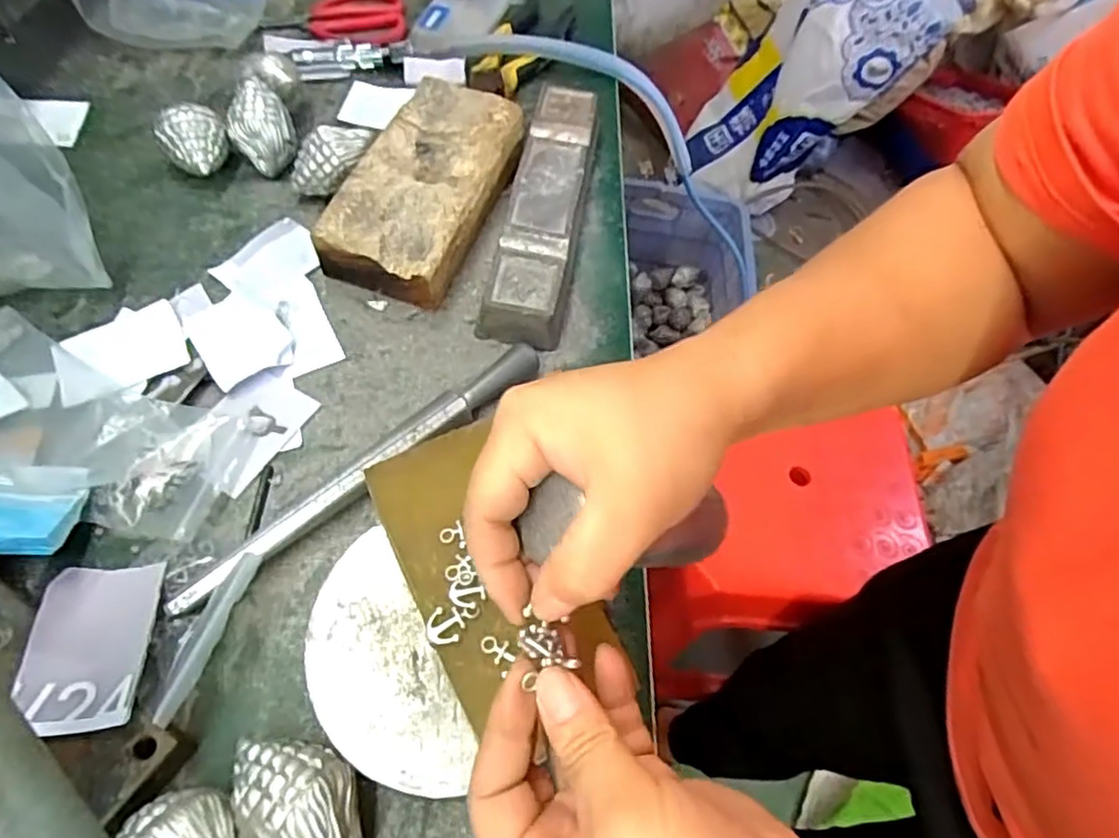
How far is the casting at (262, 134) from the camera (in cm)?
50.7
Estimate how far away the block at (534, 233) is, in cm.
50.0
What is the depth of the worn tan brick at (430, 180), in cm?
48.5
